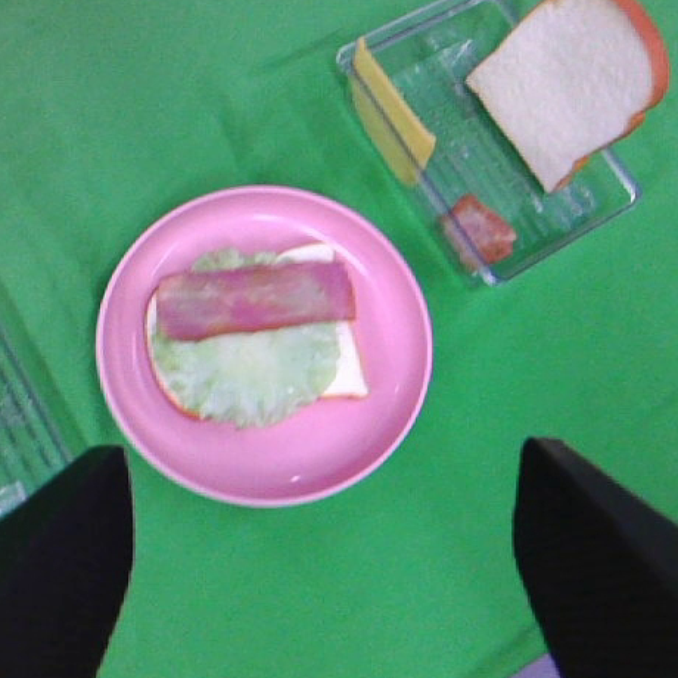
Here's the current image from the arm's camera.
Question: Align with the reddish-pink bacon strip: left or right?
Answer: Left

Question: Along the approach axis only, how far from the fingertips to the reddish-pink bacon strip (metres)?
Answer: ~0.320 m

